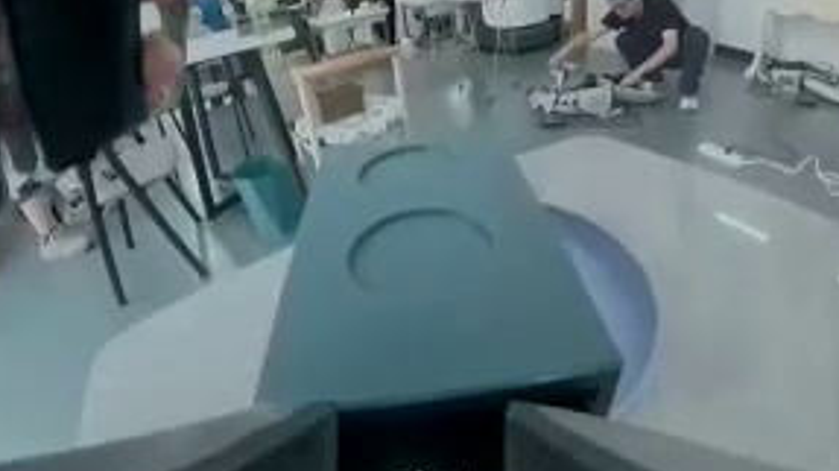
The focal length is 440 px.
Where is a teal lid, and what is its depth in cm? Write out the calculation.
Pixel: (439, 276)
Opposite edges: (285, 282), (580, 275)
Apparent size = √((580 − 285)² + (282 − 275)²) = 295 px
Actual size ≈ 15.2 cm
Depth = focal length × actual size ÷ apparent size = 440 × 15.2 ÷ 295 = 22.7 cm
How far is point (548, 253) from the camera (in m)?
0.223
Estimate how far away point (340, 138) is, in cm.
156.4
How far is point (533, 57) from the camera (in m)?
3.953
